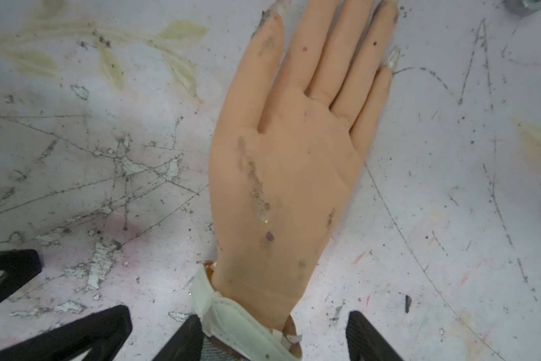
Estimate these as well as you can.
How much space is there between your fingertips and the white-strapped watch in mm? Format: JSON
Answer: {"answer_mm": 20}
